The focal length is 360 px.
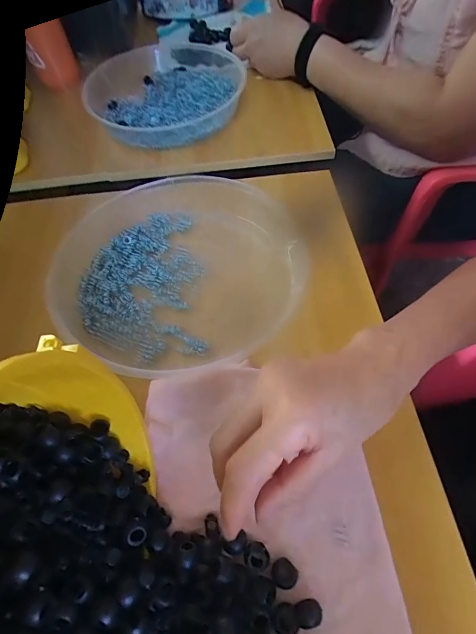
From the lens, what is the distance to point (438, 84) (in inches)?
16.67

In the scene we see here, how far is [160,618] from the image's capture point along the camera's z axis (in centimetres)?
20.1

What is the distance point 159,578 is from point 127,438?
84 millimetres

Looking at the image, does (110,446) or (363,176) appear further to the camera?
(363,176)

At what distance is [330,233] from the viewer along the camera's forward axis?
38.1cm

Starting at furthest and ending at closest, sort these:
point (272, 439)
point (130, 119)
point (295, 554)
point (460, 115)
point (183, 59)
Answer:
point (183, 59)
point (130, 119)
point (460, 115)
point (295, 554)
point (272, 439)

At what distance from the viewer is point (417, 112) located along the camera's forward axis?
0.442 metres

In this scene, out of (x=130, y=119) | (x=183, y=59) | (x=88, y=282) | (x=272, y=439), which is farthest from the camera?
(x=183, y=59)

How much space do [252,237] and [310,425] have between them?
243mm

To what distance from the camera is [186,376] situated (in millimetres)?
278

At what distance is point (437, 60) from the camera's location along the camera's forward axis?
485 millimetres

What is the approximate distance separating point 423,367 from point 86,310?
0.284 meters

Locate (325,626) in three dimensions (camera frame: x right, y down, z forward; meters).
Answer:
(0.051, 0.181, 0.212)

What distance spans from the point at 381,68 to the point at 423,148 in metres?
0.113

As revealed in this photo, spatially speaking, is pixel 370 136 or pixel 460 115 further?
pixel 370 136

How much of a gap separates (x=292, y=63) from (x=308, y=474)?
545 millimetres

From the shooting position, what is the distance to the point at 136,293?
0.347m

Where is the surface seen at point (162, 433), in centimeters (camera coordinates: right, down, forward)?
(-5.6, 8.6, 26.8)

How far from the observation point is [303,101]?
1.569 ft

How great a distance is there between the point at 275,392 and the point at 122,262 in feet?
0.775

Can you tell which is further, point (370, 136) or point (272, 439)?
point (370, 136)

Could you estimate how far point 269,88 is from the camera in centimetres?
49.2

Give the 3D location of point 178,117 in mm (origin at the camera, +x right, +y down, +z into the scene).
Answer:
(-79, -265, 481)
